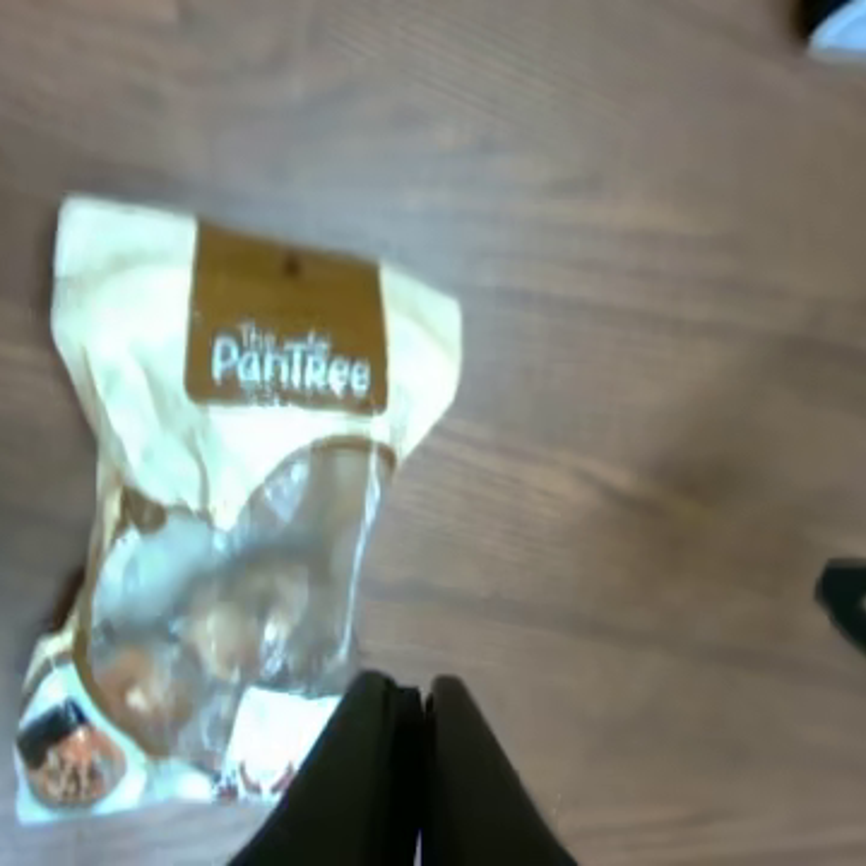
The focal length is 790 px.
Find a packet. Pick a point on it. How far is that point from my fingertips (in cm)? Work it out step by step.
Where the fingertips would meet: pixel (398, 711), depth ≈ 9.5 cm
Packet: pixel (263, 357), depth ≈ 26.3 cm
Ahead = object depth - fingertip depth = 26.3 - 9.5 = 16.8 cm
Right of the fingertips ≈ -4.7 cm
Down from the fingertips ≈ -6.0 cm
Distance = √(ahead² + right² + down²) = √(16.8² + (-4.7)² + (-6.0)²) = 18.4 cm
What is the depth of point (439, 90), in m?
0.315
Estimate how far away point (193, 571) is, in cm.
28.3
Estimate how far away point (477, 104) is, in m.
0.321
